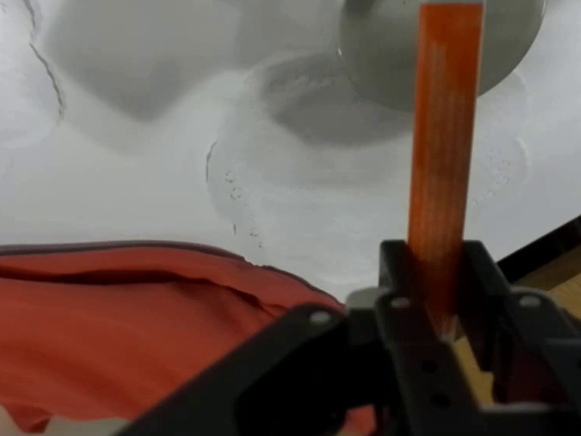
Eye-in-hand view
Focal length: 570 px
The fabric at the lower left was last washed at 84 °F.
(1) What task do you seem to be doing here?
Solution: I seem to be moving a long orange object over a white surface.
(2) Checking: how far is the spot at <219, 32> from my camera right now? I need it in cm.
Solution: 34.1
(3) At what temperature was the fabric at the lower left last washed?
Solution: 84 °F
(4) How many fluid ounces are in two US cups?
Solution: Two US cups hold 16 US fluid ounces.
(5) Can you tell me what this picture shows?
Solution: A black gripper holds a long orange stick-like object, possibly a marker, above a white surface with reddish fabric at the lower left and a round greyish item near the top.
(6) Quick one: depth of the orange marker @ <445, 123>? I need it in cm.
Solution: 14.4
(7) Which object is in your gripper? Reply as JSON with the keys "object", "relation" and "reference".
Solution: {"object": "long orange stick-like object", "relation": "in", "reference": "black gripper"}
